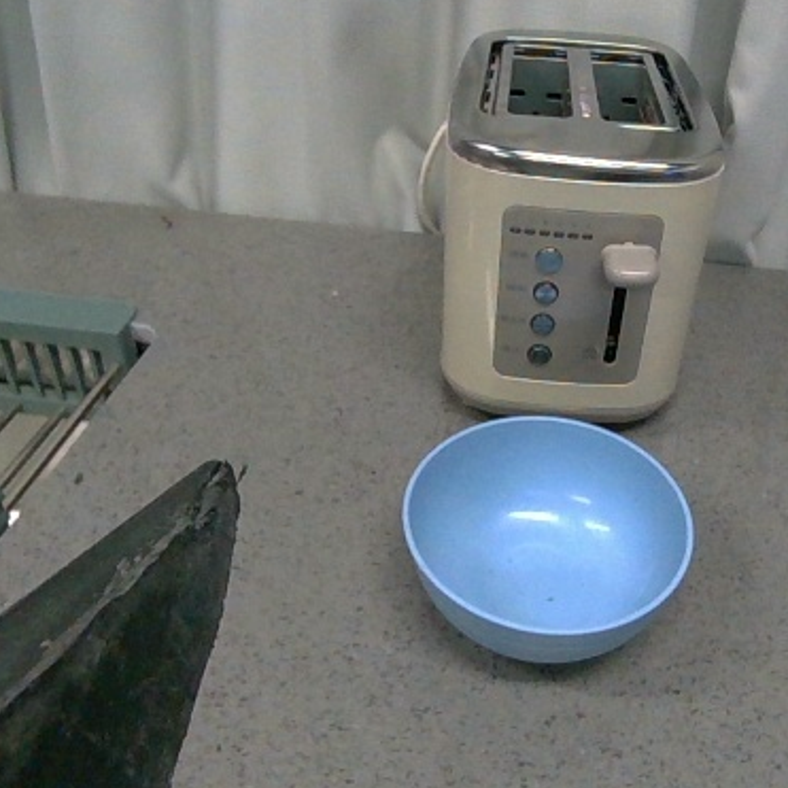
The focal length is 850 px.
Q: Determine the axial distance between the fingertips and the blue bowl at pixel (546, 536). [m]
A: 0.257 m.
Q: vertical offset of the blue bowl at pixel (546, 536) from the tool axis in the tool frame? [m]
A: Down 0.249 m.
